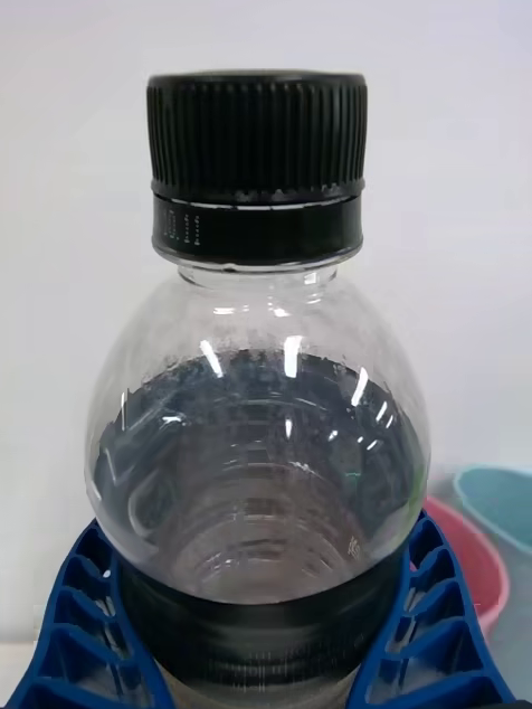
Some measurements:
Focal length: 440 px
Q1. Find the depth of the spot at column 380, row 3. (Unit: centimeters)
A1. 33.5 cm

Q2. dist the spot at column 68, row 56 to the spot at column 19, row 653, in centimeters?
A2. 51.2 cm

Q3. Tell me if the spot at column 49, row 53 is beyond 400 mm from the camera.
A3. No

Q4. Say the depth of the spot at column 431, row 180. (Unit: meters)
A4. 0.376 m

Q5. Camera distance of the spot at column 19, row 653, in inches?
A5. 16.2 in

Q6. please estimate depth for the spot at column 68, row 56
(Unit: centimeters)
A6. 30.2 cm

